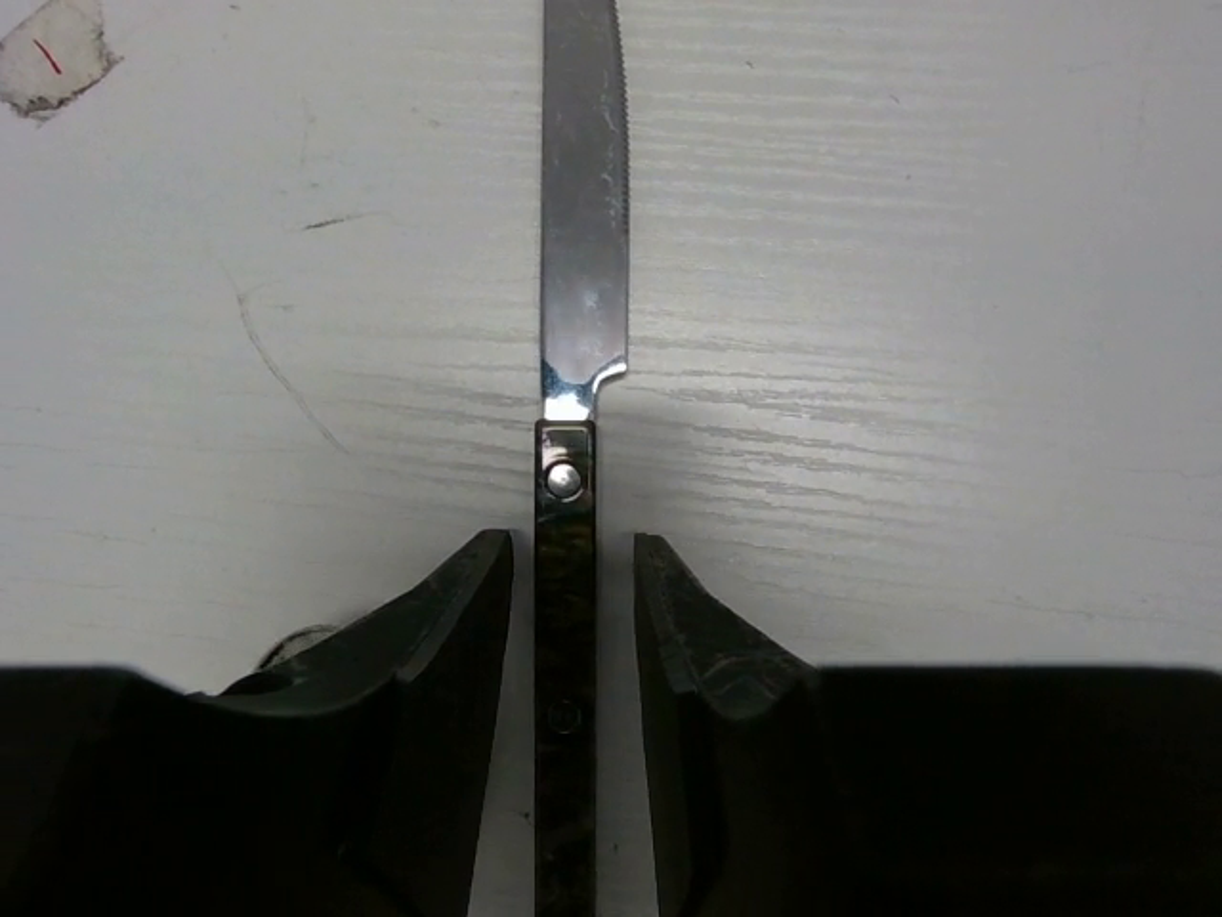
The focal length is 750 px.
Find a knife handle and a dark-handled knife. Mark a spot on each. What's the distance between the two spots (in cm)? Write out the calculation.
Knife handle: pixel (566, 558), depth: about 14.6 cm
Dark-handled knife: pixel (583, 297), depth: about 15.1 cm
Difference in the image plane: about 5.2 cm
Depth difference = 15.1 - 14.6 = 0.5 cm
Distance = sqrt(difference in the image plane^2 + depth difference^2) = sqrt(5.2^2 + 0.5^2) = 5.2 cm
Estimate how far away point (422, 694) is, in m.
0.074
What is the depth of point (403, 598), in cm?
10.5
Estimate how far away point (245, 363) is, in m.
0.156
